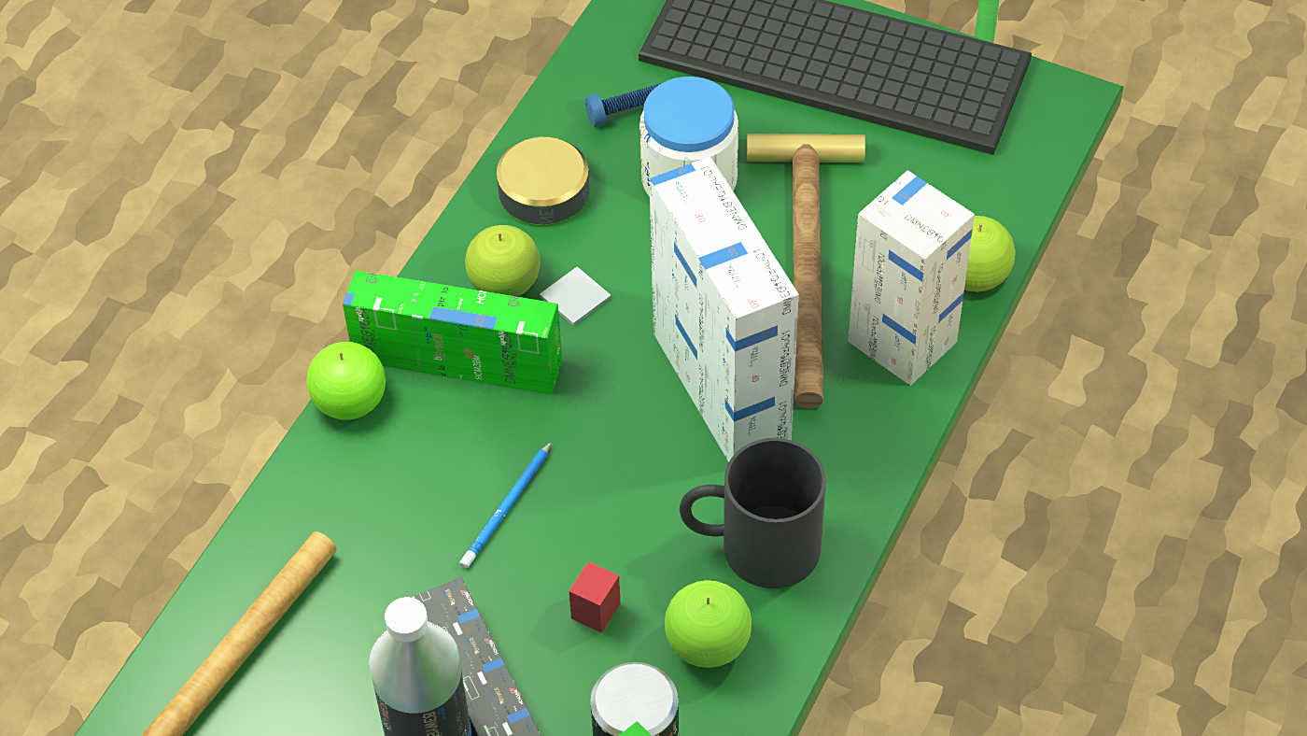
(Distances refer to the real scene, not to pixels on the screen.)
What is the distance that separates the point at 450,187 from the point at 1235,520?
114.3cm

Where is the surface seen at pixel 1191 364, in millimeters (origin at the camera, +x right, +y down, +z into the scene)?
(697, -4, 3179)

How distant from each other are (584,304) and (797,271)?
19.4 centimetres

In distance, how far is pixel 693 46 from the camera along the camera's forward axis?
2.38 metres

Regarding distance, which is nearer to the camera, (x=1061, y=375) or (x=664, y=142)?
(x=664, y=142)

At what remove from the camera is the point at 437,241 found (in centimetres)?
226.5

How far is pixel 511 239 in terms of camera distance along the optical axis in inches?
86.05

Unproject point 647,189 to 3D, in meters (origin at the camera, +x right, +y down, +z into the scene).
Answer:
(-0.006, -0.166, 2.281)

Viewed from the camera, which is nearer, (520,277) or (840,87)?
(520,277)

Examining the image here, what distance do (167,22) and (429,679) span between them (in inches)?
78.24

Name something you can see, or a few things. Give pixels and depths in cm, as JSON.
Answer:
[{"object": "bottle", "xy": [417, 675], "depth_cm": 180.4}, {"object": "hammer", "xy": [807, 238], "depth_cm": 222.7}]

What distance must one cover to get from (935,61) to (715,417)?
48.5 centimetres

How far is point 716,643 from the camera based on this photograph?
1949 mm

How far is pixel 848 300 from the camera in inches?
87.25

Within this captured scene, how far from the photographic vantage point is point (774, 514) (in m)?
2.08

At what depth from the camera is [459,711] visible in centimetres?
186.8

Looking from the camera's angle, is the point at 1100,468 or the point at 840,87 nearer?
the point at 840,87

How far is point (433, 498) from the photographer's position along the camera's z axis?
2097mm
